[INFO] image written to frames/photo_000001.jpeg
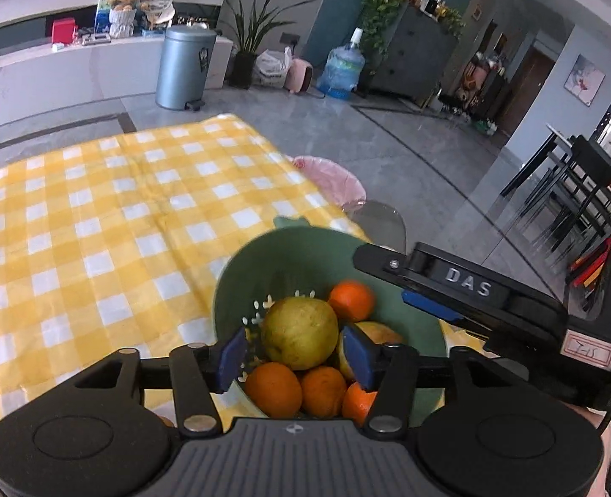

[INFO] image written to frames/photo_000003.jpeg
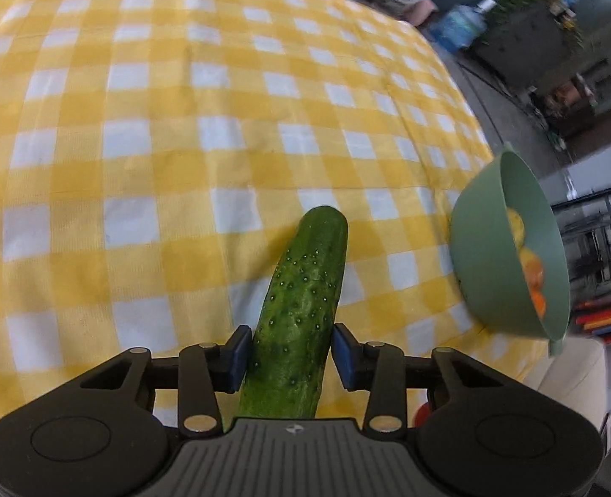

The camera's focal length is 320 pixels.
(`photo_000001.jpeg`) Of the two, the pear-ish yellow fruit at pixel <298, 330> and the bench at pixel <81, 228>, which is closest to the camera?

pear-ish yellow fruit

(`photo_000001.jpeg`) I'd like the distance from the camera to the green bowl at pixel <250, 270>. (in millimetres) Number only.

255

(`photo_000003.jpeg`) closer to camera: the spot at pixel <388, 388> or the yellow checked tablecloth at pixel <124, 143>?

spot at pixel <388, 388>

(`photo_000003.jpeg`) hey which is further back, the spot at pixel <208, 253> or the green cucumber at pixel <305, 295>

spot at pixel <208, 253>

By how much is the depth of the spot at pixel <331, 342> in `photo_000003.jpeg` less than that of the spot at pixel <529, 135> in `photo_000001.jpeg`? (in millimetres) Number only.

2955

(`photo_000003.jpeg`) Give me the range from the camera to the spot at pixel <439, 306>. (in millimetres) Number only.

249

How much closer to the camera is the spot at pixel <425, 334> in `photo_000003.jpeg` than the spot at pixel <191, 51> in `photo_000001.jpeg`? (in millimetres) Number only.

912

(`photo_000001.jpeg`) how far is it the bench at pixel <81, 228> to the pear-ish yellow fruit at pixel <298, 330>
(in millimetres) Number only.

260

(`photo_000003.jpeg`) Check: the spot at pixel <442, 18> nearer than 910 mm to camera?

no

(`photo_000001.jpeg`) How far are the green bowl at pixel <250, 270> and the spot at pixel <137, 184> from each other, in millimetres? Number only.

220

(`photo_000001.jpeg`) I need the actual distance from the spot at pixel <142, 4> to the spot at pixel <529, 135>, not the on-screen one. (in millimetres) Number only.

4173

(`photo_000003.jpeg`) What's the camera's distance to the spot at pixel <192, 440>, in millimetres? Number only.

54

